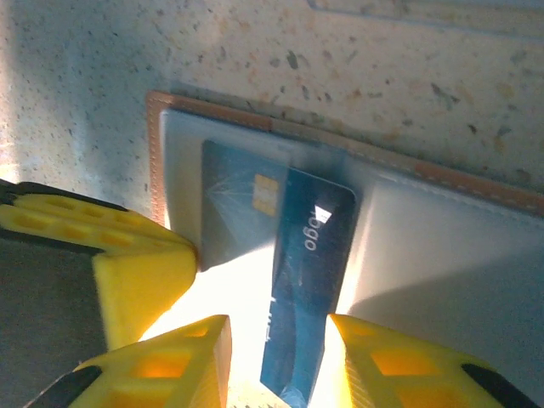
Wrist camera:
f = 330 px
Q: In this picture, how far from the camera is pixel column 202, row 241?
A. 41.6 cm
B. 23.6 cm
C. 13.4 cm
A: C
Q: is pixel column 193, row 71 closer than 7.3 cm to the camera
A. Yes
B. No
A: B
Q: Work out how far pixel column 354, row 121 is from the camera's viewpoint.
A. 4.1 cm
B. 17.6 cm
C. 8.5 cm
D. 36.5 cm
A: C
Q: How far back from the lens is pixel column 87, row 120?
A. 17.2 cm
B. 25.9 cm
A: A
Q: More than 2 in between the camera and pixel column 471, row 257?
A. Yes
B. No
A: A
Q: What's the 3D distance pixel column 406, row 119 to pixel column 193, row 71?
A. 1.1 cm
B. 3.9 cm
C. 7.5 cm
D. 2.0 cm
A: C
